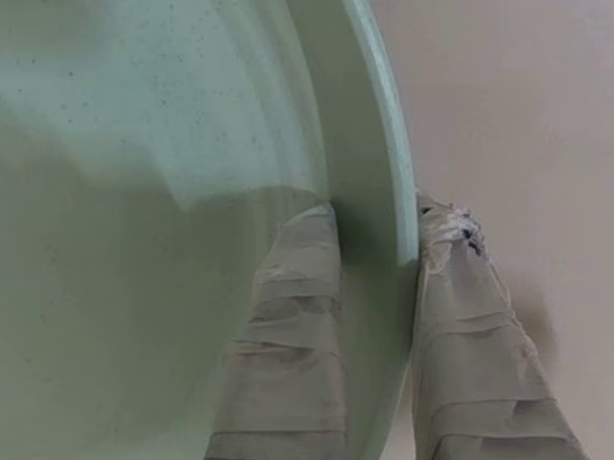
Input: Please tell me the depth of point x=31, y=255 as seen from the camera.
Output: The camera is 188 millimetres from point x=31, y=255.
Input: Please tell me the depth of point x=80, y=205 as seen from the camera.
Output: The camera is 184 millimetres from point x=80, y=205.
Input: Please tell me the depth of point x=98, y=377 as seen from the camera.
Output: The camera is 191 millimetres from point x=98, y=377.
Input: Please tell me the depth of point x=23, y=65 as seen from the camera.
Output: The camera is 175 millimetres from point x=23, y=65.
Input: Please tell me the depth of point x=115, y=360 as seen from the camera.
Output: The camera is 189 millimetres from point x=115, y=360.
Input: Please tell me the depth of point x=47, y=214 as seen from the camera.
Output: The camera is 185 millimetres from point x=47, y=214.
